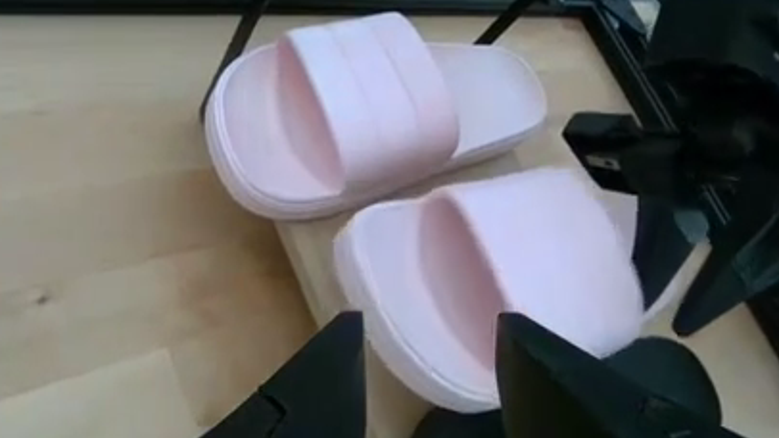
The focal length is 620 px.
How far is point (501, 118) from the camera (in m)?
0.403
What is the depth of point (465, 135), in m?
0.386
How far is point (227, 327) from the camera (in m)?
0.331
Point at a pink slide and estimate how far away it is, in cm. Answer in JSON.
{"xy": [355, 110], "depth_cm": 30.7}
